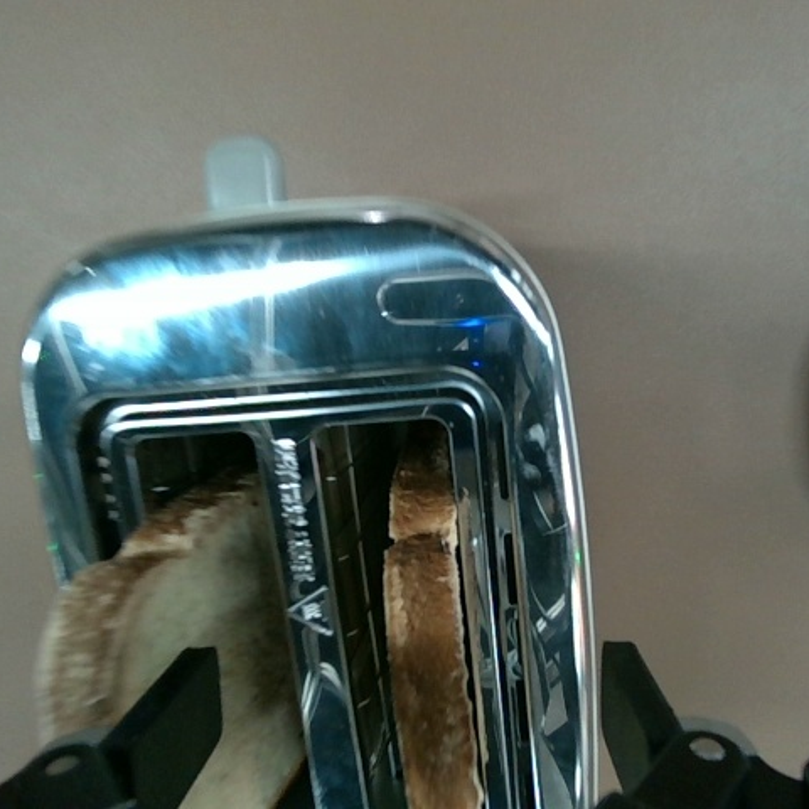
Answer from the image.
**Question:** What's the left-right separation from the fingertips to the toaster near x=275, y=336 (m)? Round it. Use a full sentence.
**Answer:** Relative to the jaws, the side-to-side position of the toaster near x=275, y=336 is 0.04 metres to the left.

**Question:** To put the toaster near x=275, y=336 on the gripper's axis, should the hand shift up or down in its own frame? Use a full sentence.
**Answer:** To aim directly at the toaster near x=275, y=336, the end effector must shift, in its own frame, up.

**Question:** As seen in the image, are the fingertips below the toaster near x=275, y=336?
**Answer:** Yes.

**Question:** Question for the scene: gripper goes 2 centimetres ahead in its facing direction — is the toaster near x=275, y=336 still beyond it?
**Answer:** No.

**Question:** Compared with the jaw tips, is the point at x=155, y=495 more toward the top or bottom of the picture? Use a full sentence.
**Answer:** The point at x=155, y=495 is closer to the top edge than the jaw tips.

